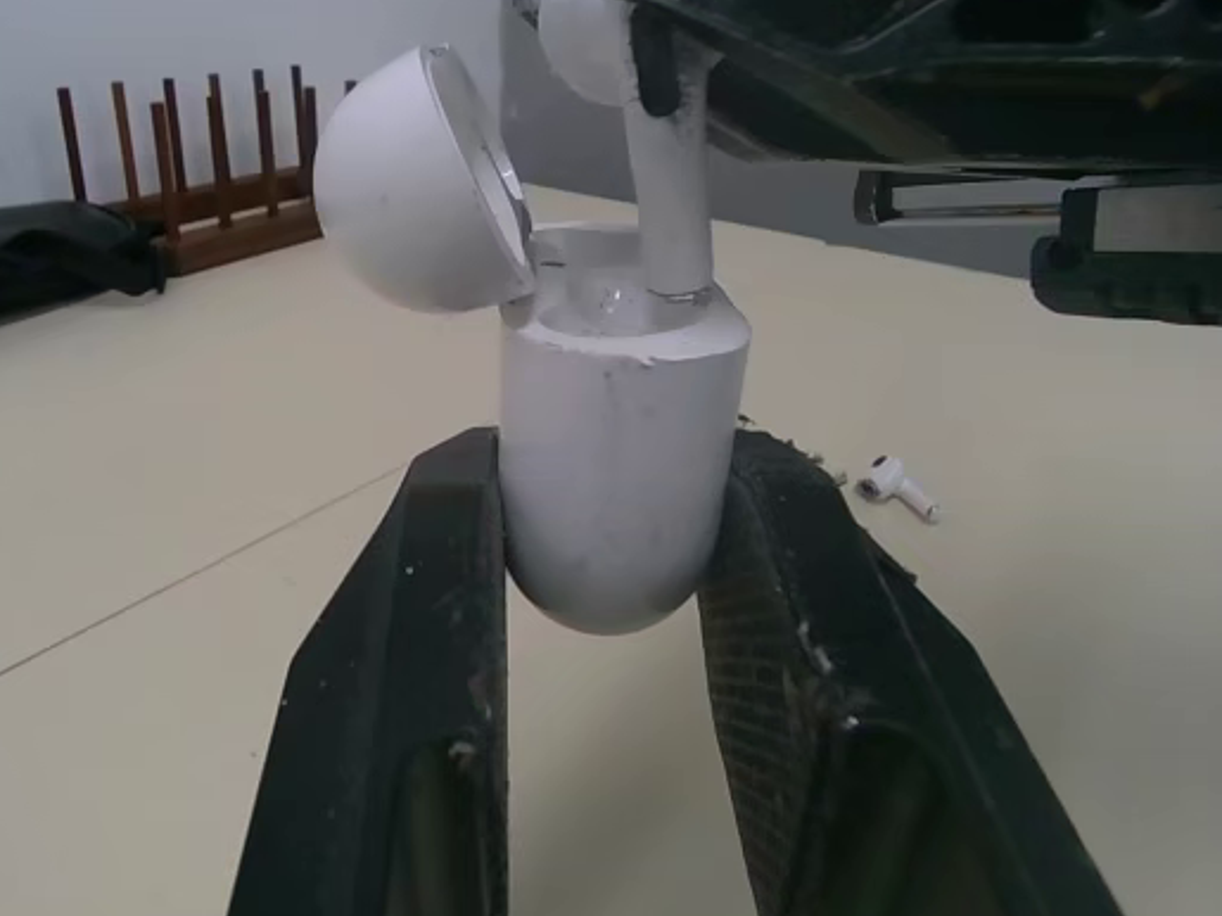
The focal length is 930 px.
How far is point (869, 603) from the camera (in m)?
0.07
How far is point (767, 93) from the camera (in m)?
0.07
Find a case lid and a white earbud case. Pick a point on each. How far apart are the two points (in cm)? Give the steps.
Case lid: at (416, 179), depth ≈ 6.9 cm
White earbud case: at (622, 444), depth ≈ 7.3 cm
Gap in the image plane ≈ 2.6 cm
Depth gap = 7.3 - 6.9 = 0.4 cm
Straight-line distance = sqrt(gap in the image plane^2 + depth gap^2) = sqrt(2.6^2 + 0.4^2) = 2.6 cm
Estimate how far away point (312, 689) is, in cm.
6.3
